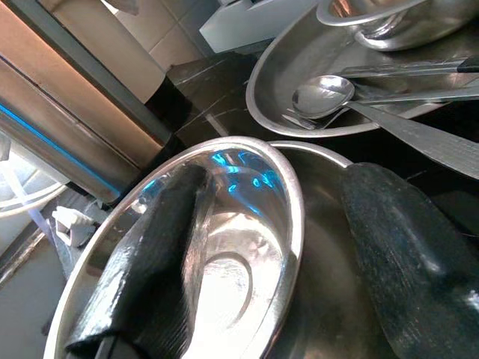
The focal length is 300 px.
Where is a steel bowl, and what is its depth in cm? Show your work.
Pixel: (383, 25)
Edges: (331, 25), (462, 25)
Span in the image = 462 - 331 = 131 px
Physical span ≈ 7.4 cm
Depth = focal length · physical span / span in the image = 300 · 7.4 / 131 = 16.9 cm
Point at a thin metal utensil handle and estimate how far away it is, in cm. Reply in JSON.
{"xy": [456, 152], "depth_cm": 10.2}
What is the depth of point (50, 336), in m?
0.14
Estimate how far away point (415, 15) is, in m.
0.17
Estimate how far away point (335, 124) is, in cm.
17.9
